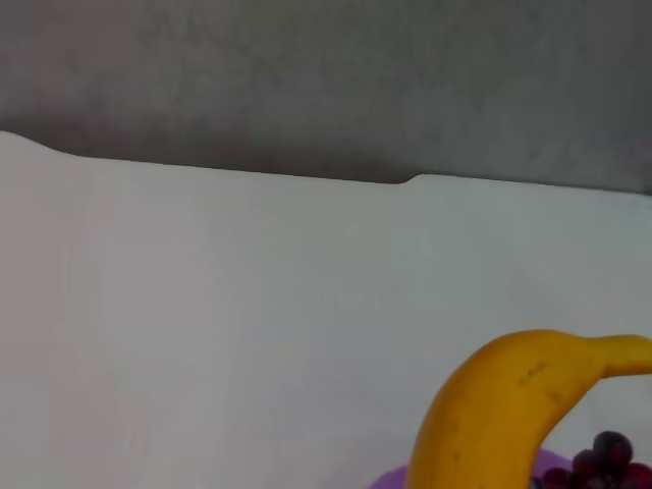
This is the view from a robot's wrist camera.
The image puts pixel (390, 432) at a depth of 0.394 meters.
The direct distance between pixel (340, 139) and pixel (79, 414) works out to 0.351 meters.
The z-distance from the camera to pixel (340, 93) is 0.549 meters.
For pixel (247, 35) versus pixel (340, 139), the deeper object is pixel (340, 139).
